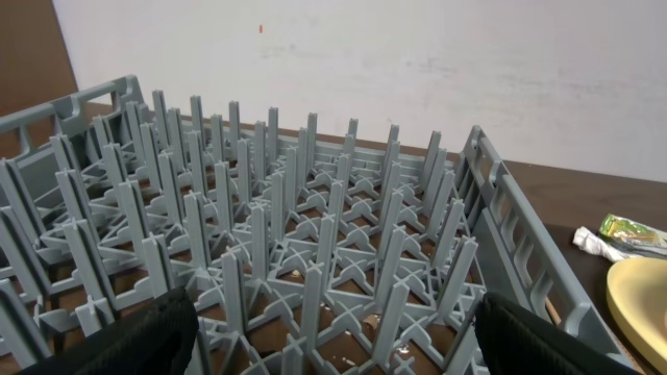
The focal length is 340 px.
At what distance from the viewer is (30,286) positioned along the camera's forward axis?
255 millimetres

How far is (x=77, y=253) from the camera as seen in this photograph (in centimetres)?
21.7

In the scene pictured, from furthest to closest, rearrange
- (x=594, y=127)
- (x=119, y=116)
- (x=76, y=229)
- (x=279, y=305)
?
(x=594, y=127)
(x=119, y=116)
(x=279, y=305)
(x=76, y=229)

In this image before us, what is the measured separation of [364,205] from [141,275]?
236 mm

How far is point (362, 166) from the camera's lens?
1.617ft

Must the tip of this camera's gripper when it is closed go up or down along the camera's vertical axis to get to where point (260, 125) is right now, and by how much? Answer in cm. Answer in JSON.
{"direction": "up", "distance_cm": 11.4}

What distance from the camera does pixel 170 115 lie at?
1.404ft

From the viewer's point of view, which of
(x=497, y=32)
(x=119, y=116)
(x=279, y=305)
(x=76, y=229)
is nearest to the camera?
(x=76, y=229)

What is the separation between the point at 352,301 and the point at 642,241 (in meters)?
0.354

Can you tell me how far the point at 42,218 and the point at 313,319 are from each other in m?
0.292

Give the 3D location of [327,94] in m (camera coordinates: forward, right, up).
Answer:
(0.589, -0.015, 0.163)

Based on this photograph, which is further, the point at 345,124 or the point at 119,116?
the point at 345,124

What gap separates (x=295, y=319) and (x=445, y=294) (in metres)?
0.124

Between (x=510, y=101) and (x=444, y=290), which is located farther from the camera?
(x=510, y=101)

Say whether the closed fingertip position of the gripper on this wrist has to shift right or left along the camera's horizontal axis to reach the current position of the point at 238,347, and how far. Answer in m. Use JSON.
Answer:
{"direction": "left", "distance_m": 0.069}

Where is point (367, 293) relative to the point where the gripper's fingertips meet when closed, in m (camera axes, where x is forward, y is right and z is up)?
(0.202, 0.028, -0.058)

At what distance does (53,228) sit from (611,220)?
610mm

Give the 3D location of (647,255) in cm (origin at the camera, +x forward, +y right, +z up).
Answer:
(38.0, 35.3, -7.7)

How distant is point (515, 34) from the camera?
513 millimetres

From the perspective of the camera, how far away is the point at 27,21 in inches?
20.23

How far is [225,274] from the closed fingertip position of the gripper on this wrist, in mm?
147

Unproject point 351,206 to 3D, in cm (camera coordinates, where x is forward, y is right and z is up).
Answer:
(41.4, 1.9, -2.3)

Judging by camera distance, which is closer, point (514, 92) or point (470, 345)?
point (470, 345)

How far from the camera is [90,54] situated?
0.593 meters

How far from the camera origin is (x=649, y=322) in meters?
0.308

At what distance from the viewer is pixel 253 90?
0.598 metres
